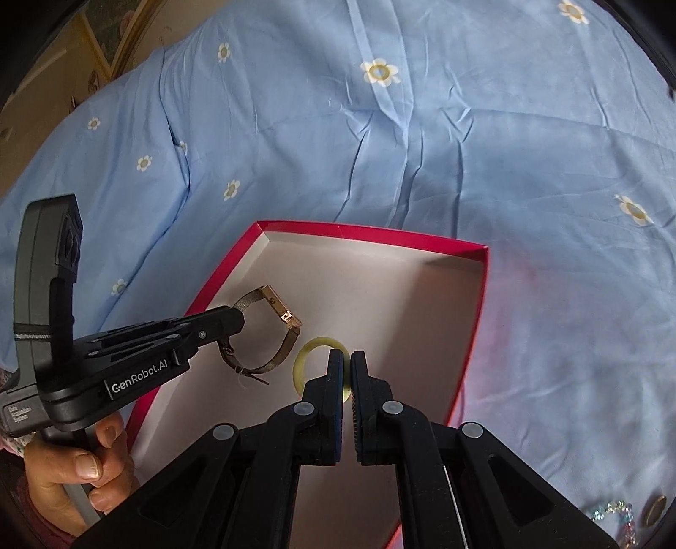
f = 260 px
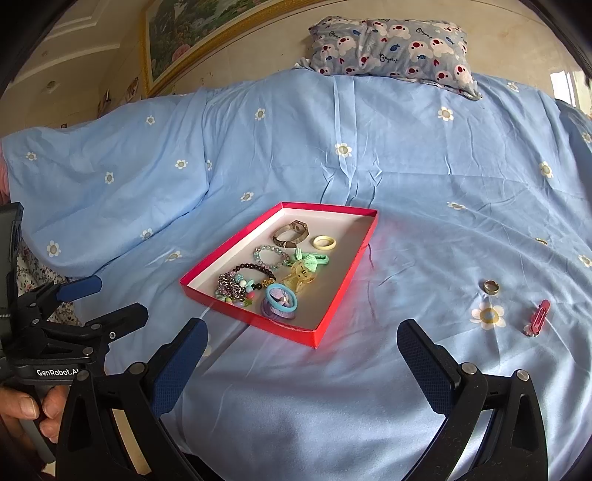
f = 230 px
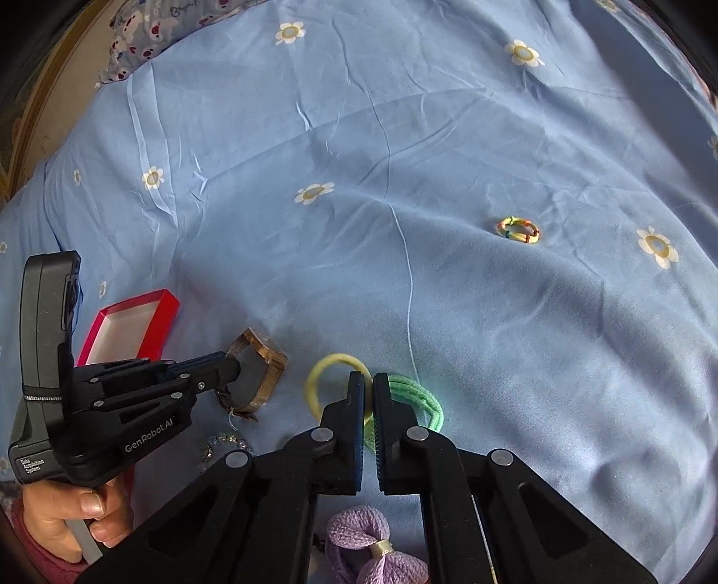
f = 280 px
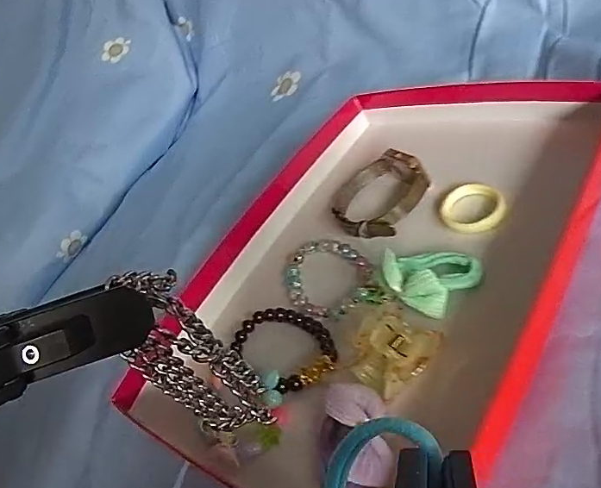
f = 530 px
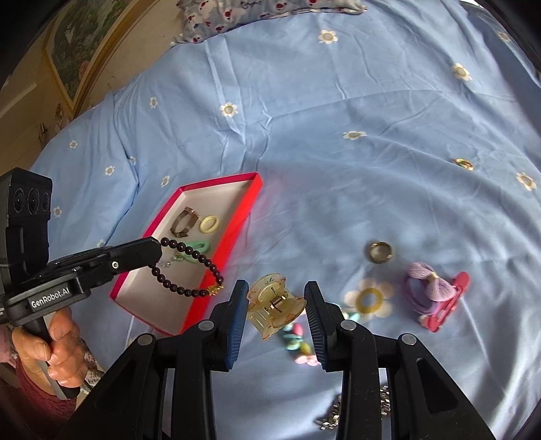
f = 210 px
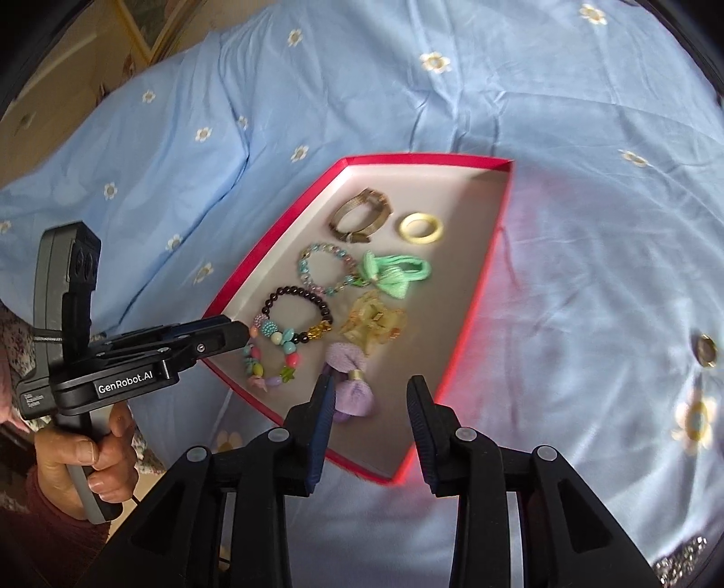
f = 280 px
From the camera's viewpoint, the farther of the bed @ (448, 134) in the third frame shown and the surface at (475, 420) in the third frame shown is the bed @ (448, 134) in the third frame shown.
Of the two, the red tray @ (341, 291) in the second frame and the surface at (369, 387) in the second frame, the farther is the red tray @ (341, 291) in the second frame.
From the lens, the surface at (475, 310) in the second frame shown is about 19.1 cm away.
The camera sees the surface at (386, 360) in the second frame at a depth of 17.0 cm.
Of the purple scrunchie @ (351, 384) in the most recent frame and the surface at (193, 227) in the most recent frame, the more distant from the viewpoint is the surface at (193, 227) in the most recent frame.
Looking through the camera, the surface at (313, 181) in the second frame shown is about 60.1 cm away.
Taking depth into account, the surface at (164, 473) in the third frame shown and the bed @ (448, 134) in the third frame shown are 41.5 cm apart.
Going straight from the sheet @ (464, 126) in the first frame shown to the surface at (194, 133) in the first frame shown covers 57.1 cm.
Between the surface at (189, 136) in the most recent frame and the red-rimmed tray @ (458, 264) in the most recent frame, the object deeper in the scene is the surface at (189, 136) in the most recent frame.
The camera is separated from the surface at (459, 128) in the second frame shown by 42.8 cm.
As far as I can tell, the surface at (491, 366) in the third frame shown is 11.9 cm from the camera.
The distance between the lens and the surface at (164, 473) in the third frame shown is 14.4 cm.
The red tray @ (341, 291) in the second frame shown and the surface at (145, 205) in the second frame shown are 69.8 cm apart.
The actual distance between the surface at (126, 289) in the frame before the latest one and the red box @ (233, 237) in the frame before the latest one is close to 24.0 cm.
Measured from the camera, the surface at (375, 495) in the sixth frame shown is 12.5 cm away.
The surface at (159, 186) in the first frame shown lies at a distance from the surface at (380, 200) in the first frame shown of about 56.7 cm.
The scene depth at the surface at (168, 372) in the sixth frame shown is 11.2 cm.
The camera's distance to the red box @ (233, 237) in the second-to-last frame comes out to 28.4 cm.
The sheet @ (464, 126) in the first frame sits 23.1 cm from the camera.
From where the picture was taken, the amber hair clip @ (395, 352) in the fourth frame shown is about 21.0 cm away.
